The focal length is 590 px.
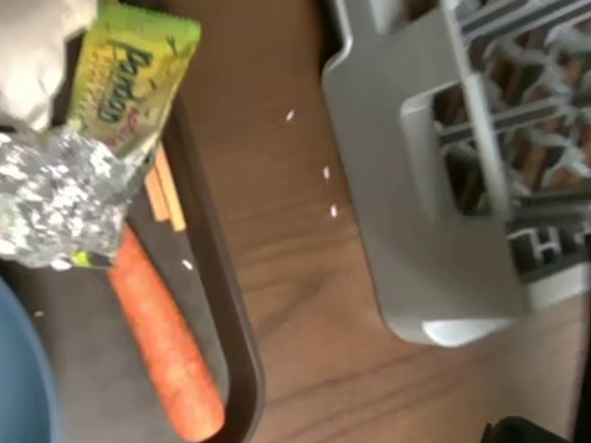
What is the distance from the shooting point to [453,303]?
304mm

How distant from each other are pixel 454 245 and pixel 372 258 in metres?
0.065

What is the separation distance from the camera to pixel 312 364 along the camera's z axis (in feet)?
1.099

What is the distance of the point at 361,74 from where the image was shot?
0.316 meters

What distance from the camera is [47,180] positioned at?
9.72 inches

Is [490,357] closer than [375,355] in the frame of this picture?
No

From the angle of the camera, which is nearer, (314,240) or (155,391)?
(155,391)

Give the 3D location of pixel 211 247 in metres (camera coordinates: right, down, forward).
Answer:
(-0.043, 0.013, 0.297)

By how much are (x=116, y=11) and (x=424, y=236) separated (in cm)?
18.8

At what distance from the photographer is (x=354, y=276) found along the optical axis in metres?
0.350

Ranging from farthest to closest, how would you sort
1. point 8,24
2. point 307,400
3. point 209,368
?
point 307,400
point 209,368
point 8,24

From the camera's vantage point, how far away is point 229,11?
0.322 m

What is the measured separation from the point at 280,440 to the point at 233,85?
0.198m

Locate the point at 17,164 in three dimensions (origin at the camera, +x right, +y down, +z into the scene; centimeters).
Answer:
(-12.1, -2.5, 24.1)

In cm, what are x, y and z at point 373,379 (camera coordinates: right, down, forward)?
(4.5, 9.3, 35.2)

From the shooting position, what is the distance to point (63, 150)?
25.4 cm

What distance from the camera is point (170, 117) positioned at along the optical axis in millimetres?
297

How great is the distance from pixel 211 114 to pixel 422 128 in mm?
108

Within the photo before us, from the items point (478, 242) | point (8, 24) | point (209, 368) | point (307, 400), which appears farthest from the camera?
point (307, 400)

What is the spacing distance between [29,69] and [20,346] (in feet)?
0.403

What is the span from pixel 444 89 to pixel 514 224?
0.071 meters

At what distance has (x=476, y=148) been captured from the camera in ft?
0.899
